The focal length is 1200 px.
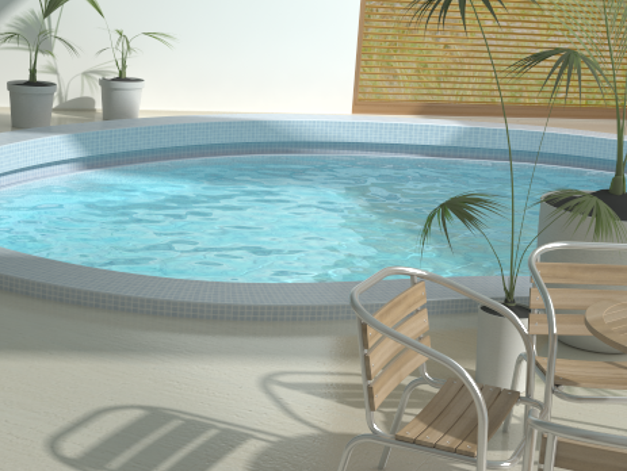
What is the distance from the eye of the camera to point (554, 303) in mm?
4263

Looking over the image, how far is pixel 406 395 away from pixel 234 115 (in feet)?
24.3

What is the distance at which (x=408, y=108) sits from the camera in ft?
41.2

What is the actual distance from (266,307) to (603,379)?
190cm

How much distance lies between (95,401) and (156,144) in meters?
6.05

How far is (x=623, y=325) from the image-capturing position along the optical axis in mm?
3433

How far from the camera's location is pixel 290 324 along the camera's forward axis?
553 centimetres

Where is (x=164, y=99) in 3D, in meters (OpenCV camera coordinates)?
(-1.43, -1.31, 11.50)

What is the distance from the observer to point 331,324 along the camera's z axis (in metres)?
5.57

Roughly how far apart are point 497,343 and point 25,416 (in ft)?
6.02

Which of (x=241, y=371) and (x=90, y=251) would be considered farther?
(x=90, y=251)

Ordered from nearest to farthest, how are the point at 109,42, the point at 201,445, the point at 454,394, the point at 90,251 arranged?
1. the point at 454,394
2. the point at 201,445
3. the point at 90,251
4. the point at 109,42

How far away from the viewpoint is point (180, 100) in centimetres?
1156

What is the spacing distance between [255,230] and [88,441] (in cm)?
423

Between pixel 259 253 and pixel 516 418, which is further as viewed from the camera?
pixel 259 253

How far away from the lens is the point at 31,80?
398 inches

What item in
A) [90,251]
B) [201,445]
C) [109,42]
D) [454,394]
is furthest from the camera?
[109,42]

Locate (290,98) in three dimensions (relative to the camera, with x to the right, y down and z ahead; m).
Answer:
(-0.23, -1.37, 11.93)

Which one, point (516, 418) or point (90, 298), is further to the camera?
point (90, 298)

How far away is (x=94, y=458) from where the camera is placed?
13.2 feet

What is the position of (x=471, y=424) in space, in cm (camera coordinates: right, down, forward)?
(47, 56, 359)

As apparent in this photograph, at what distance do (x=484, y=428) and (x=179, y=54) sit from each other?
8.63 m

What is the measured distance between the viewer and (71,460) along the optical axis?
3.98m
